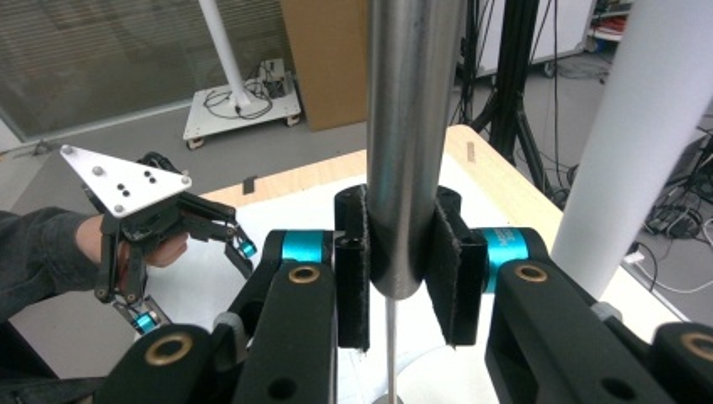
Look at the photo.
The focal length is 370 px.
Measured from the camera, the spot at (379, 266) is ten centimetres away.
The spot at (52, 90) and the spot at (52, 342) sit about one hundred seventy-eight centimetres from each other.
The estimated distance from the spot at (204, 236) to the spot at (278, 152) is one hundred sixty-one centimetres.
